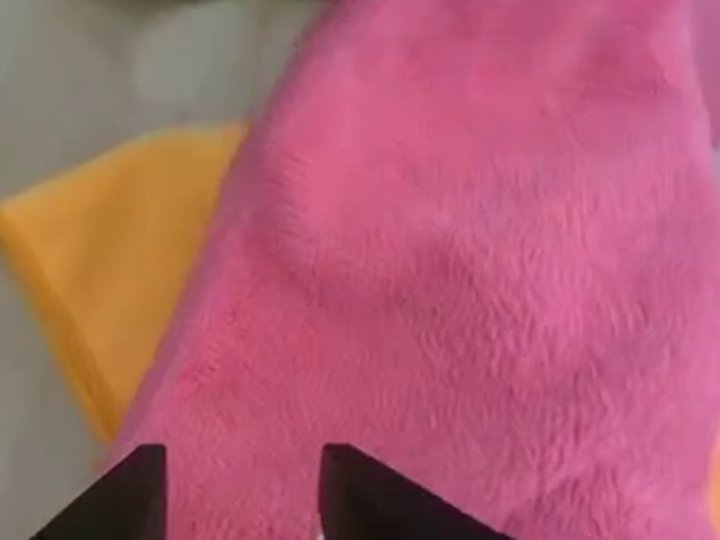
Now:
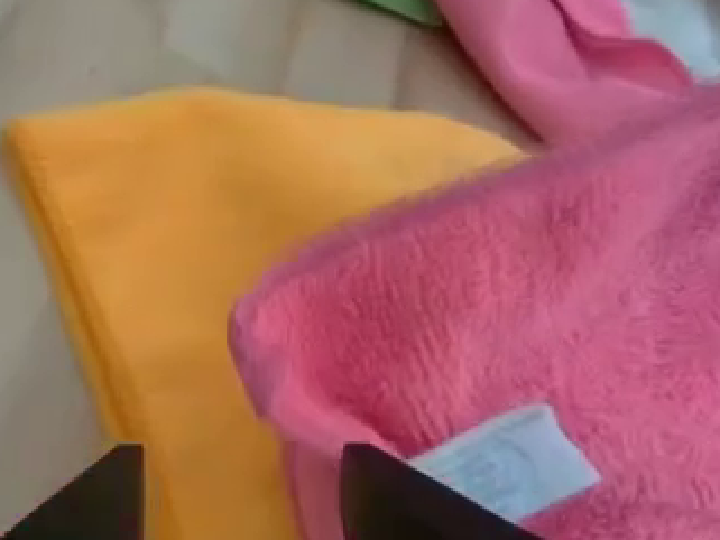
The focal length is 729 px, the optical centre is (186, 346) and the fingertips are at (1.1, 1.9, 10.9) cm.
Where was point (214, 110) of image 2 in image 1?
[172, 152]
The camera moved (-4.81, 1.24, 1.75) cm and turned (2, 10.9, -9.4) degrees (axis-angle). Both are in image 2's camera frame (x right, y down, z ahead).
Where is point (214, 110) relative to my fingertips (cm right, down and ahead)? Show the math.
Match in image 1: (172, 152)
Lens distortion: small
Corrected for the turn = (172, 152) rotated by (-2, -10.9, 9.4) degrees = (63, 165)
Parallax in x = 63 - 214 = -151 px
Pixels from centre = 63 - 186 = -123 px
Depth = (focal length × move right - pixels from centre × move ahead) / parallax = (729 × (-4.81) - (-123) × 1.75) / (-151) = (-3506.49 - (-215.25)) / (-151) = -3291.24 / (-151) = 21.8 cm
Right of the camera = (x - centre x) × depth / focal length = (214 - 186) × 21.8 / 729 = 0.8 cm
Down from the camera = (y - centre y) × depth / focal length = (110 - 346) × 21.8 / 729 = -7.1 cm
Offset = (right, down, depth) - fingertips = (0.8, -7.1, 21.8) - (1.1, 1.9, 10.9) = (-0.3, -9.0, 10.9) cm
Would the fingertips close on that exact spot? no
